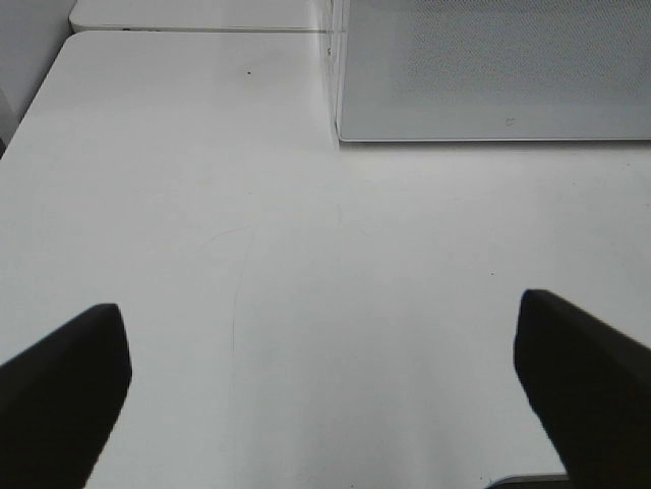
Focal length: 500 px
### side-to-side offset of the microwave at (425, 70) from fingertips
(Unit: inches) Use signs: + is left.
-4.0

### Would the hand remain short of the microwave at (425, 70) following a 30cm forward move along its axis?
Yes

